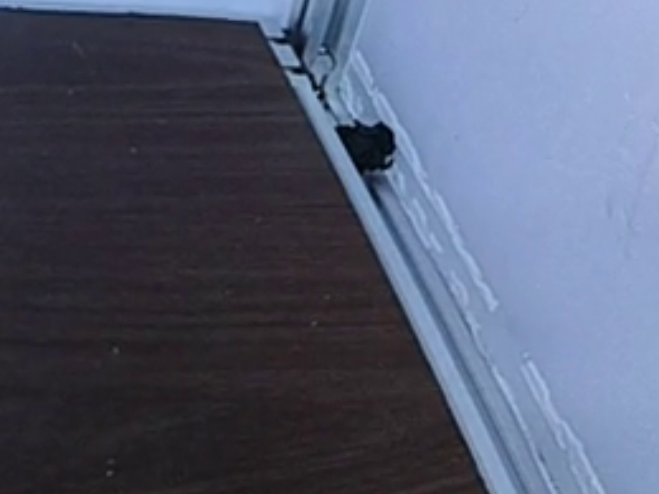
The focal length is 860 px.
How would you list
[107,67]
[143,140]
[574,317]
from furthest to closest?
1. [107,67]
2. [143,140]
3. [574,317]

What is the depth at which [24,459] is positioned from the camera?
0.219m

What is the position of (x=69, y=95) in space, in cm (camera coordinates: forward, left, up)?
(34.8, 11.0, 6.4)

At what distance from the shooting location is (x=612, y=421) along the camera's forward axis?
0.294 metres

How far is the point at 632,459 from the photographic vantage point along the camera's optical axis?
284mm

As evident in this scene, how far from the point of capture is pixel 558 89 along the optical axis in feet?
1.061

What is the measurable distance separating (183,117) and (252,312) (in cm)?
11.2

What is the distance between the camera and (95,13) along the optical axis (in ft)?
1.324

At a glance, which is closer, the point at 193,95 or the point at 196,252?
the point at 196,252

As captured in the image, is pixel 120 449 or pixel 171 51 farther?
pixel 171 51

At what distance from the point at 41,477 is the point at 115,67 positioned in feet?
0.703

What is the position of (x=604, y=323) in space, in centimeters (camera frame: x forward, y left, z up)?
(30.2, -10.0, -2.8)

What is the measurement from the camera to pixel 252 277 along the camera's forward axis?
300mm

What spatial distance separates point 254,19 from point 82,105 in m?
0.158

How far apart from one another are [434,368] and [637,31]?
0.135 meters

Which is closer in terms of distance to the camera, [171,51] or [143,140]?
[143,140]

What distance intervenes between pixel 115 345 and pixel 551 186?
0.176 meters

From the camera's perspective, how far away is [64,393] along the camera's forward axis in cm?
24.0

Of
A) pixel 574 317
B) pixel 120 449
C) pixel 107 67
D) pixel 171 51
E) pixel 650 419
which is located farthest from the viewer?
pixel 171 51

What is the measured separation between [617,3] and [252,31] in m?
0.207

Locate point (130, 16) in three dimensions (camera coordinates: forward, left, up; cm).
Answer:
(41.0, 9.8, 11.5)

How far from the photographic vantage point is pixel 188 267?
0.966ft

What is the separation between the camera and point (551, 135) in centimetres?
32.9
